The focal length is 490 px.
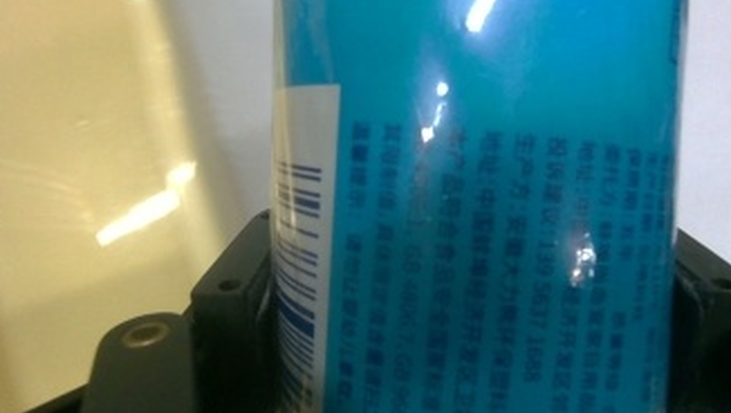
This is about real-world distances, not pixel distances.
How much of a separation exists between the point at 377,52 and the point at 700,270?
0.06 m

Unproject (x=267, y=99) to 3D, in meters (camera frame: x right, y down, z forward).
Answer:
(-0.059, -0.066, 0.306)

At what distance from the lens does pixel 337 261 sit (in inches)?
2.51

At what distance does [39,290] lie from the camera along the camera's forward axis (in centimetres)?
28.8

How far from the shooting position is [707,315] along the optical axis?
64 mm

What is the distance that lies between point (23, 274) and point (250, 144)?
0.14 metres

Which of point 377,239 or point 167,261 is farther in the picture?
point 167,261

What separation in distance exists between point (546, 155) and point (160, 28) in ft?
0.98

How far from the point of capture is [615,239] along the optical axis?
0.195 feet

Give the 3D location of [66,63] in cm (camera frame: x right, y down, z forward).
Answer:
(-17.1, -8.2, 29.3)

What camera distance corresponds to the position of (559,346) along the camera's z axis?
59mm

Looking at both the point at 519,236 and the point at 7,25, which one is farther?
the point at 7,25

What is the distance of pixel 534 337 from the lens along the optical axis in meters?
0.06

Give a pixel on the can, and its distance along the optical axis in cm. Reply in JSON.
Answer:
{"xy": [480, 194], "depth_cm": 5.8}

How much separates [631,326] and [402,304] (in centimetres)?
3.1

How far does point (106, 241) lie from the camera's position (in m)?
0.29

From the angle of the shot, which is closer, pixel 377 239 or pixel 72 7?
pixel 377 239

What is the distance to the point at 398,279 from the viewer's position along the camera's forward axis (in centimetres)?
6.0
